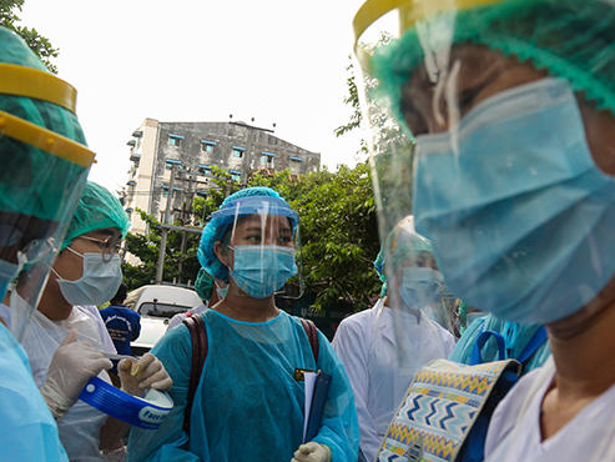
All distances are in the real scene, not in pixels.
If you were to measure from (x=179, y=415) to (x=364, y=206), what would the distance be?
885 centimetres

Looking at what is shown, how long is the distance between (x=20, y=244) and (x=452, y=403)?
111 centimetres

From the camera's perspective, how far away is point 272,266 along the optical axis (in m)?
3.18

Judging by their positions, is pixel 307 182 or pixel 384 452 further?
pixel 307 182

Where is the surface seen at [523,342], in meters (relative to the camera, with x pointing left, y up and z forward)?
(-0.75, -0.39, 2.05)

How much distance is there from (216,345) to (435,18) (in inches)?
84.7

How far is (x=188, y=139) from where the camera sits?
5163cm

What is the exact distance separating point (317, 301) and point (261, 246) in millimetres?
12789

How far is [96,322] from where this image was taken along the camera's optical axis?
3798 mm

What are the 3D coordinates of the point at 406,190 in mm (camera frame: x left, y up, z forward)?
(-204, 84, 1241)

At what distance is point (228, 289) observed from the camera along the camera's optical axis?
3.29 m

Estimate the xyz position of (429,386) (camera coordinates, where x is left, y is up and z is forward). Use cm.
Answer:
(-34, -43, 164)

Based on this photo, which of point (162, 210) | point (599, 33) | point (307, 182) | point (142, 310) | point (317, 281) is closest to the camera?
point (599, 33)

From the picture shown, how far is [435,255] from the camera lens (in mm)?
1134

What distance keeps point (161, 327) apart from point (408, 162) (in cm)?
964

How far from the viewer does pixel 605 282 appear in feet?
3.06

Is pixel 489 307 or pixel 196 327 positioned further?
pixel 196 327

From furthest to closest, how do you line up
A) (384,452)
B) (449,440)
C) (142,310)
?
(142,310) → (384,452) → (449,440)

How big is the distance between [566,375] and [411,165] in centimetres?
50

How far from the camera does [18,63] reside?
1441 millimetres

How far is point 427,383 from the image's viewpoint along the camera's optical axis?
1664 mm

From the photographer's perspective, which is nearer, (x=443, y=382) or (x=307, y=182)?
(x=443, y=382)

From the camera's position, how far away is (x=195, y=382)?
2760 mm
